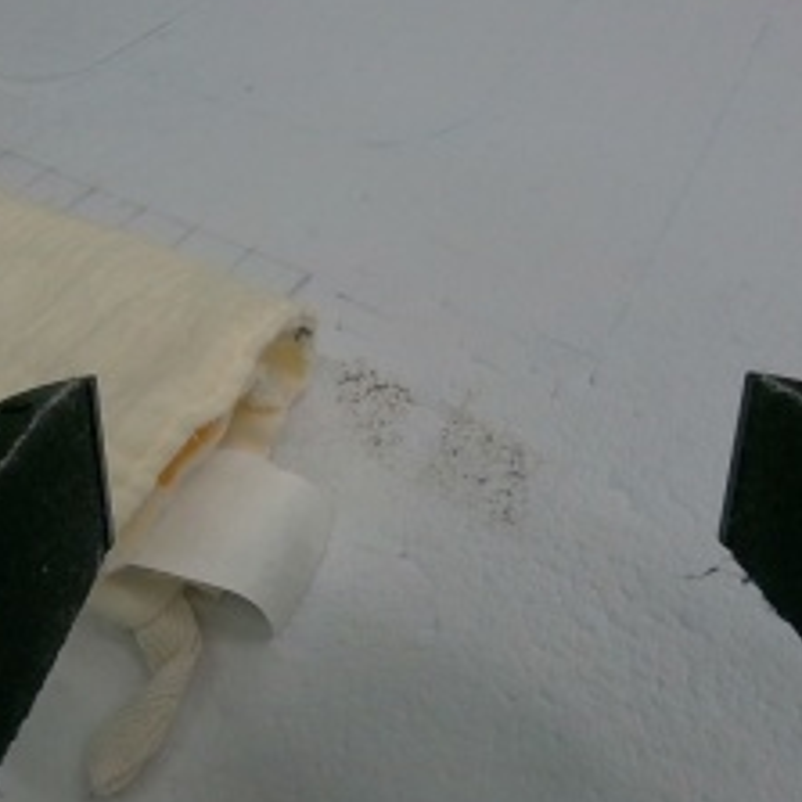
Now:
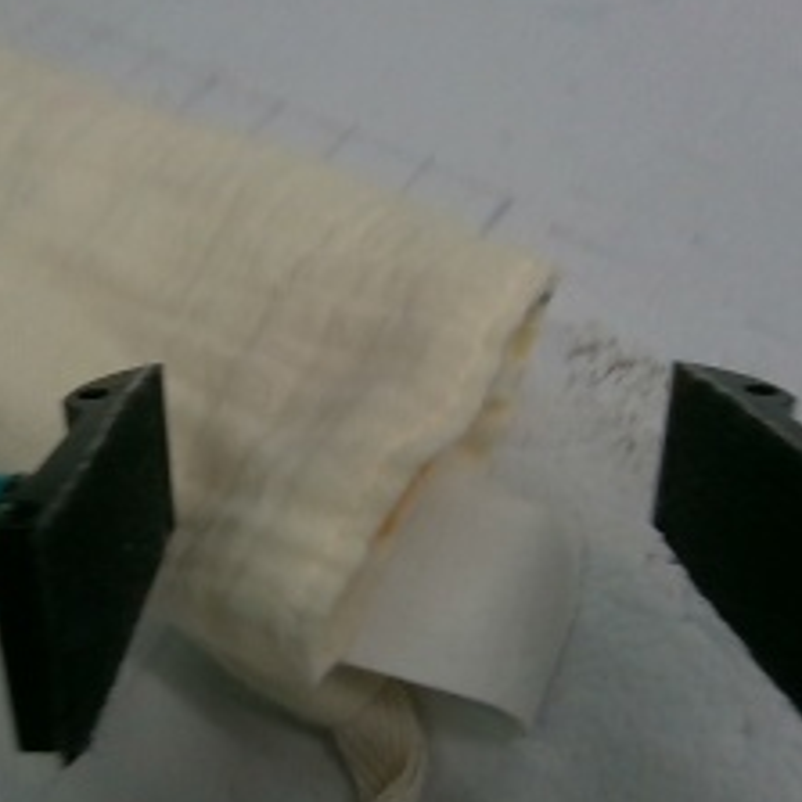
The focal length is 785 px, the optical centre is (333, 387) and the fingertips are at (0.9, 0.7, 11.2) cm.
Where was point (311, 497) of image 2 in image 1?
[121, 443]
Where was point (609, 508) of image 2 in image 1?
[357, 485]
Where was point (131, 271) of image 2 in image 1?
out of view
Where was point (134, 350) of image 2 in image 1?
out of view
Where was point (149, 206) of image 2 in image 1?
[19, 267]
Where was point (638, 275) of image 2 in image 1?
[397, 326]
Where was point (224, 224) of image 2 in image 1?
[73, 278]
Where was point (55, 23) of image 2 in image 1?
out of view
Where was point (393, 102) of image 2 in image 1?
[232, 205]
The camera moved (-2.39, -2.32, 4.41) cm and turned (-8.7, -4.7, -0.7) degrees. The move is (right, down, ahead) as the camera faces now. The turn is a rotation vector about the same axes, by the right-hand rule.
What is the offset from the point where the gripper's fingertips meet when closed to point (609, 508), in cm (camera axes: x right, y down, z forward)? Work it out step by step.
Same point in image 1: (357, 485)
Lens distortion: small
Corrected for the turn = (357, 485) rotated by (8.7, 4.7, 0.7) degrees = (421, 366)
Disparity in x = 421 - 609 = -188 px
Pixels from centre = 421 - 333 = 88 px
Depth = (focal length × move right - pixels from centre × move ahead) / disparity = (785 × (-2.39) - 88 × 4.41) / (-188) = (-1876.15 - 388.08) / (-188) = -2264.23 / (-188) = 12.0 cm
Right of the camera = (x - centre x) × depth / focal length = (609 - 333) × 12.0 / 785 = 4.2 cm
Down from the camera = (y - centre y) × depth / focal length = (508 - 387) × 12.0 / 785 = 1.8 cm
From the fingertips = (right, down, depth) - fingertips = (4.2, 1.8, 12.0) - (0.9, 0.7, 11.2) = (3.3, 1.1, 0.8) cm
Would the fingertips close on that exact spot? maybe
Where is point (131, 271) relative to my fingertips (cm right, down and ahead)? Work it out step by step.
Same point in image 1: out of view, so can't triangulate
Depth by eye ≈ 11.9 cm
Right of the camera = (x - centre x) × depth / focal length = (131 - 333) × 11.9 / 785 = -3.1 cm
Down from the camera = (y - centre y) × depth / focal length = (271 - 387) × 11.9 / 785 = -1.8 cm
From the fingertips = (right, down, depth) - fingertips = (-3.1, -1.8, 11.9) - (0.9, 0.7, 11.2) = (-4.0, -2.5, 0.7) cm
Would the fingertips close on that exact spot? no
